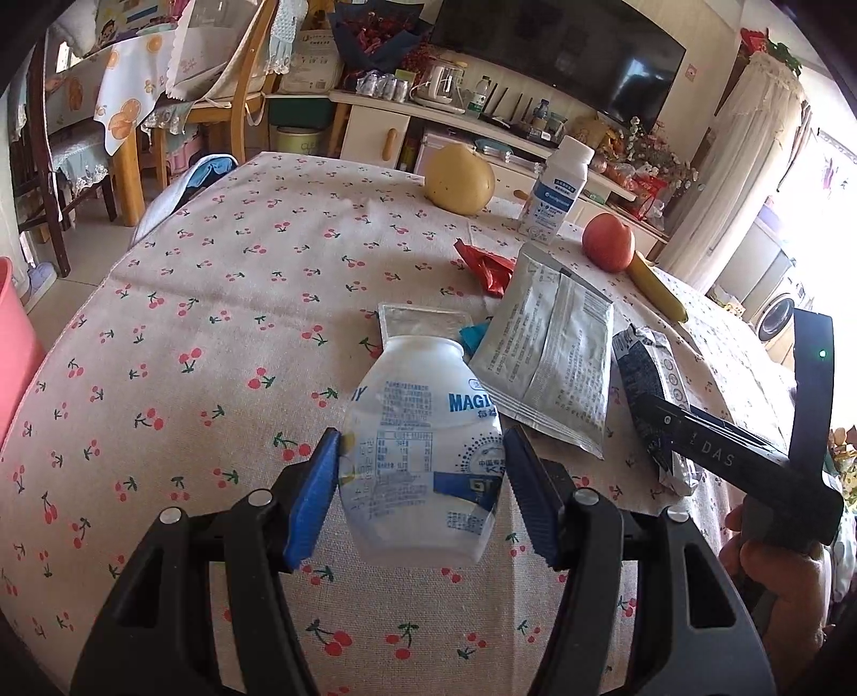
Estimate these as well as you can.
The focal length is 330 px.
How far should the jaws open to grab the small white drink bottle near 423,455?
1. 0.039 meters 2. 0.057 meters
2. 0.057 meters
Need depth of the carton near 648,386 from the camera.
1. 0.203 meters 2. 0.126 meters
1. 0.203 meters
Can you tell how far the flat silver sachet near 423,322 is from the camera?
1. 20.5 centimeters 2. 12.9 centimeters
1. 20.5 centimeters
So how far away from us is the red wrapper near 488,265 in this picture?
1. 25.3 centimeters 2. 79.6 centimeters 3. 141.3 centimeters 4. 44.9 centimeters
1. 25.3 centimeters
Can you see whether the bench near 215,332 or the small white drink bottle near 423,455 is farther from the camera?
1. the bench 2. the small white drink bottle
1. the bench
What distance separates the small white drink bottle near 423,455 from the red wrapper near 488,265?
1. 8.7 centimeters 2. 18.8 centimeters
2. 18.8 centimeters
